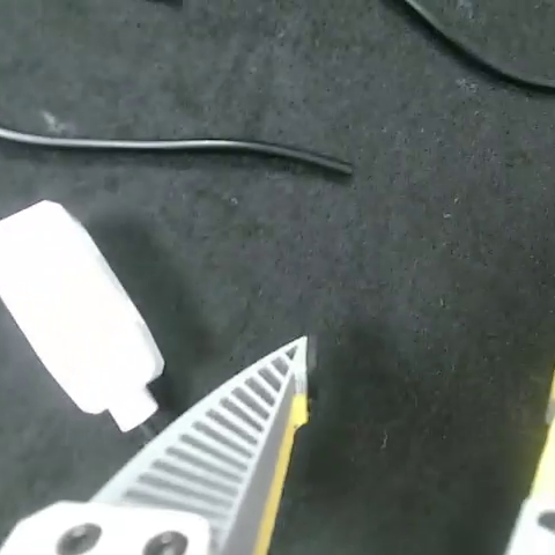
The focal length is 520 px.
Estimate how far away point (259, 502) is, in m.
0.092
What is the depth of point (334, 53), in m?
0.177
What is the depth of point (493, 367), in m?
0.174
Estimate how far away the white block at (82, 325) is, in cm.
12.8
